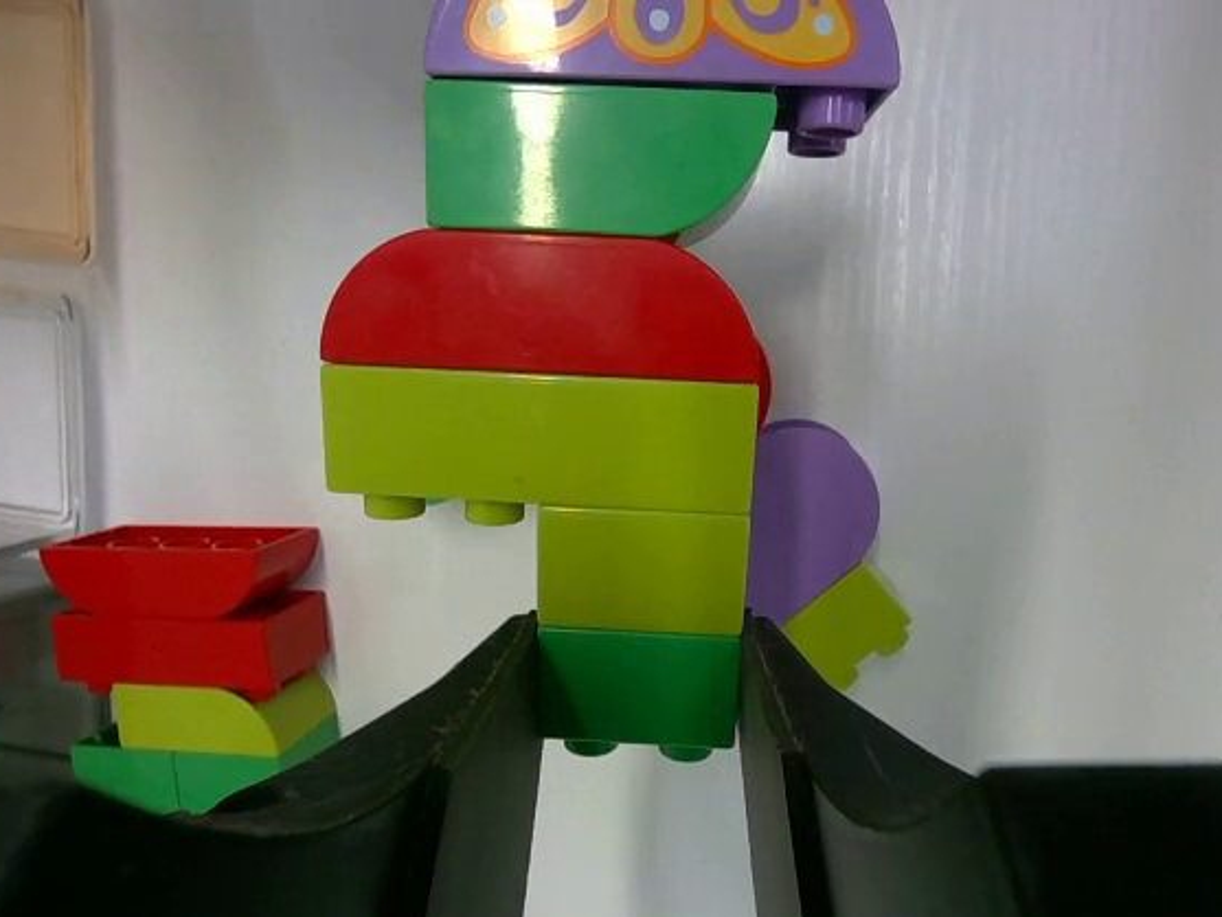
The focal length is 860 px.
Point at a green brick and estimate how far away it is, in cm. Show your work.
Pixel: (575, 159)
Edge pixels: (428, 151), (757, 166)
Span in pixels = √((757 − 428)² + (166 − 151)²) = 329 px
Real span ≈ 4.5 cm
Depth = focal length × real span / span in pixels = 860 × 4.5 / 329 = 11.8 cm
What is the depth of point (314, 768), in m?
0.083
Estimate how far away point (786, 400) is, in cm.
22.7
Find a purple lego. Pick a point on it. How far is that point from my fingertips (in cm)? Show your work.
Where the fingertips would meet: at (640, 634), depth ≈ 14.9 cm
Purple lego: at (826, 53), depth ≈ 11.2 cm
Ahead = object depth − fingertip depth = 11.2 − 14.9 = -3.7 cm
Right of the fingertips ≈ 2.6 cm
Down from the fingertips ≈ -8.1 cm
Distance = √(ahead² + right² + down²) = √((-3.7)² + 2.6² + (-8.1)²) = 9.3 cm
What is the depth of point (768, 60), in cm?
11.2
